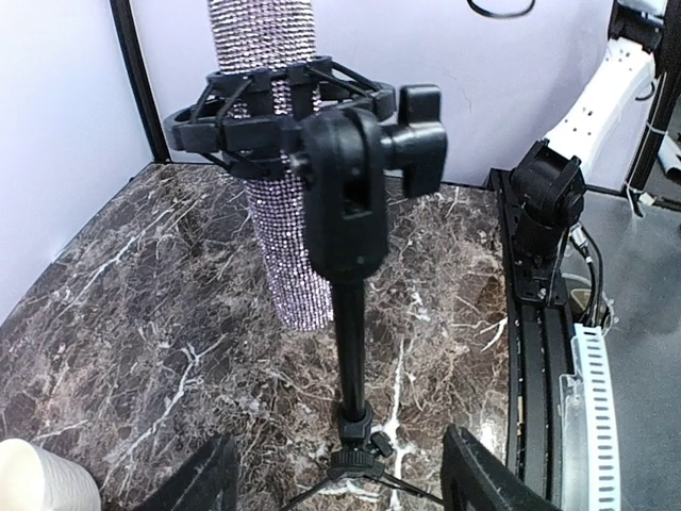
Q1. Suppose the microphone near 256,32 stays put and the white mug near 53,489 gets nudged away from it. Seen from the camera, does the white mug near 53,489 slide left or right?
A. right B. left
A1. B

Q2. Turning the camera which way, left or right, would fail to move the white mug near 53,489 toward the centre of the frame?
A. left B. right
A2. B

